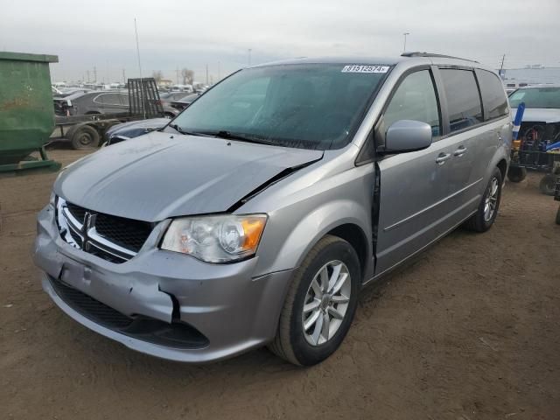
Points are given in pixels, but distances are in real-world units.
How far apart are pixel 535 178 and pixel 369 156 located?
773 centimetres

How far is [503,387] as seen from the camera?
2.54 meters

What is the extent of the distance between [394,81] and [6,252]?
375 cm

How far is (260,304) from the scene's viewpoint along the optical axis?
2.18 meters

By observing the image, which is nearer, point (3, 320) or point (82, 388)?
point (82, 388)

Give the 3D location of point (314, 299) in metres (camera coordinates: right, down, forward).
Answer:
(0.20, 0.51, 2.56)

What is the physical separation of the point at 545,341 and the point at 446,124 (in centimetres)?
175

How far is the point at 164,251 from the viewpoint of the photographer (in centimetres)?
210

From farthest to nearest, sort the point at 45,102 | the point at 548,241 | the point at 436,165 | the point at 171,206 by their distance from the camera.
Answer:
the point at 45,102 → the point at 548,241 → the point at 436,165 → the point at 171,206

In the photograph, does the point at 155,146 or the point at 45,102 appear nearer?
the point at 155,146

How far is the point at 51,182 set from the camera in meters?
7.38

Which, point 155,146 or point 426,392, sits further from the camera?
point 155,146

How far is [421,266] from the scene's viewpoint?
13.8ft

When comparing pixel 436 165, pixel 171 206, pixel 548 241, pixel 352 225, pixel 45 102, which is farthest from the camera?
pixel 45 102

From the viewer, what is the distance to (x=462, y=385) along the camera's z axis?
2.54 m

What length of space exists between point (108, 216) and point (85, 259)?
9.7 inches

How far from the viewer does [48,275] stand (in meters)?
2.69

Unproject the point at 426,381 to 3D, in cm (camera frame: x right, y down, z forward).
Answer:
(84, 99, 257)

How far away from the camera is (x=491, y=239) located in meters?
5.00

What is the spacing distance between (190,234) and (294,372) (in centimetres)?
111

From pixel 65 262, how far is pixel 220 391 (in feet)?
3.58

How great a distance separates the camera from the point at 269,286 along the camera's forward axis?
2.18m

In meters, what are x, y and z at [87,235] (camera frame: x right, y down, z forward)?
(-1.01, 0.14, 2.35)
